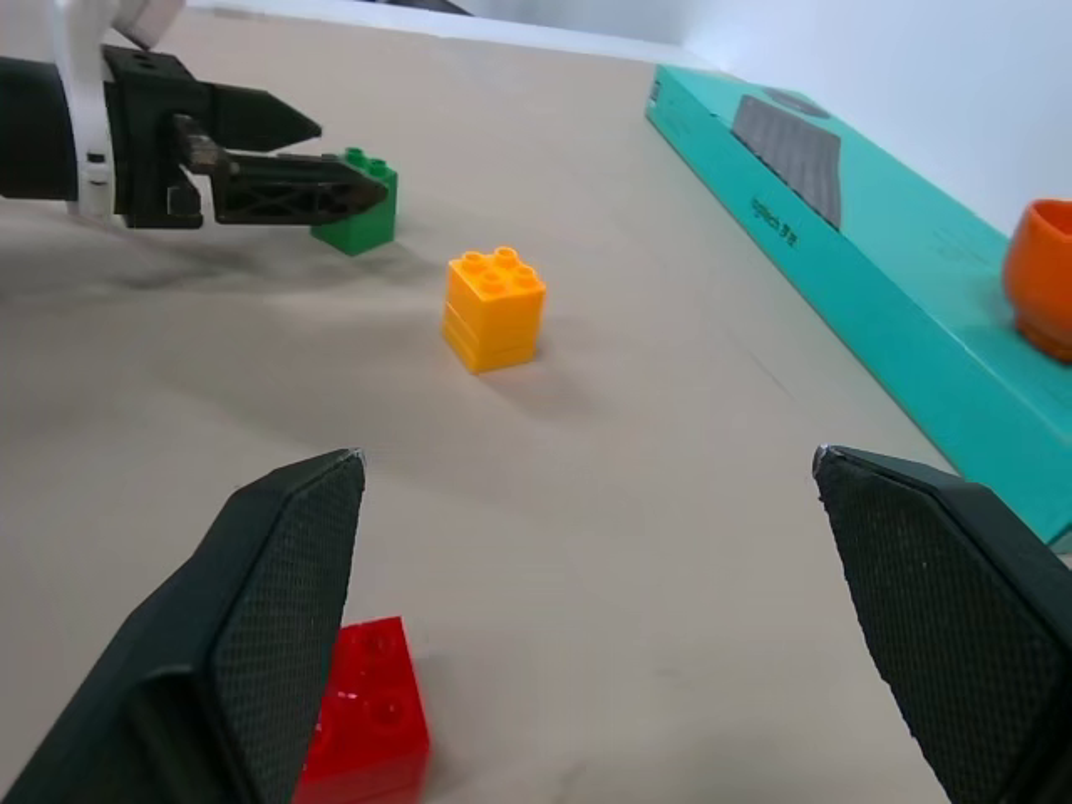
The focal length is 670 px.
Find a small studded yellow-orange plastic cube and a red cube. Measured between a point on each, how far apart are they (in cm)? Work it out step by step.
Small studded yellow-orange plastic cube: pixel (496, 292), depth ≈ 26.5 cm
Red cube: pixel (371, 746), depth ≈ 13.1 cm
Difference in the image plane ≈ 11.4 cm
Depth difference = 26.5 − 13.1 = 13.4 cm
Straight-line distance = √(difference in the image plane² + depth difference²) = √(11.4² + 13.4²) = 17.6 cm
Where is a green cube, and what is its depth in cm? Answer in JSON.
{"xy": [355, 235], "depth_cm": 32.3}
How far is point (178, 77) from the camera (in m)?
0.249
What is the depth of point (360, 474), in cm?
9.7
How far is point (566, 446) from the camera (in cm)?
25.9
